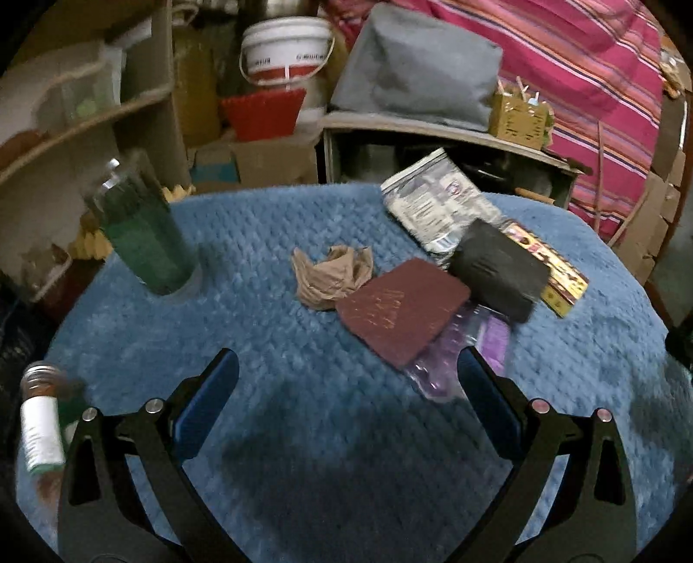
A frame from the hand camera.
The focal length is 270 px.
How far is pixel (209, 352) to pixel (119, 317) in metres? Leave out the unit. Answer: 0.118
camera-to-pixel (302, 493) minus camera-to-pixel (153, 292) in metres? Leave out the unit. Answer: -0.087
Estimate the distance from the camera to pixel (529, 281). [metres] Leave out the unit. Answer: 0.148
